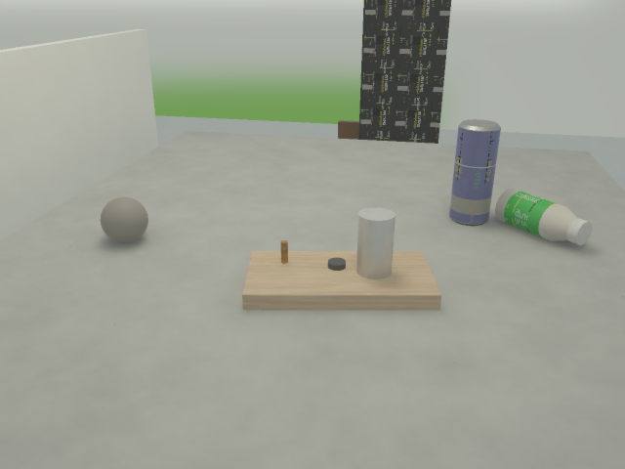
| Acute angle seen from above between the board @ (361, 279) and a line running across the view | 0° |
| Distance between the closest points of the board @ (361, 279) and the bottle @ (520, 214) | 7 inches |
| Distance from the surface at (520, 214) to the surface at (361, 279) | 11 inches |
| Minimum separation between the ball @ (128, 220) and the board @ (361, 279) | 6 inches |
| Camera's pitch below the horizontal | 23° |
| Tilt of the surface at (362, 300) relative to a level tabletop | 89° |
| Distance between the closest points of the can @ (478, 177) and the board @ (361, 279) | 5 inches |
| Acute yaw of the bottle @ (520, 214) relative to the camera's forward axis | 32° |
